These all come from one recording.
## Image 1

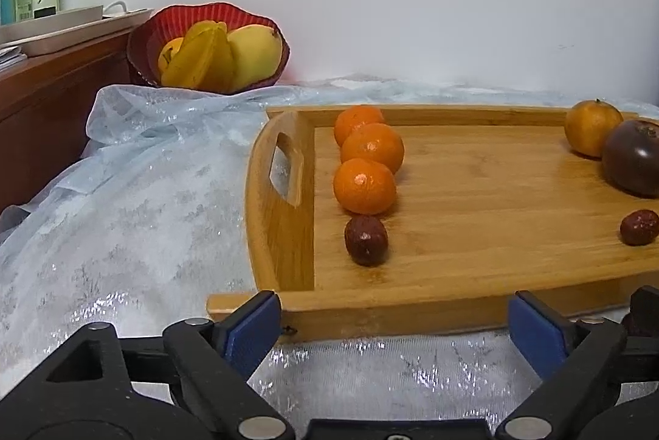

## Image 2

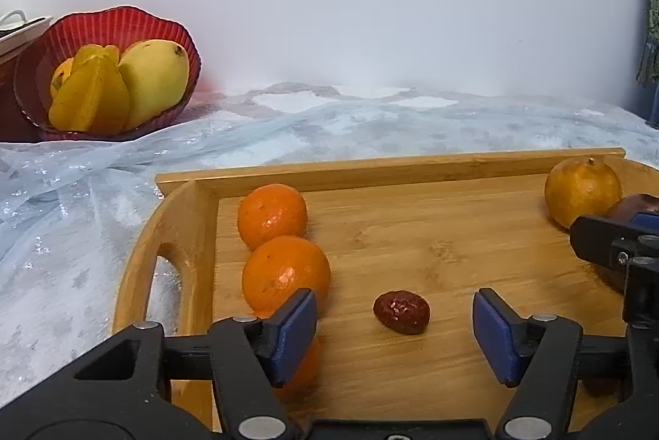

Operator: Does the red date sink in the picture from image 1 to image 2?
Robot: yes
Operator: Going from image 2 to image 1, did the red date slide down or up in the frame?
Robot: up
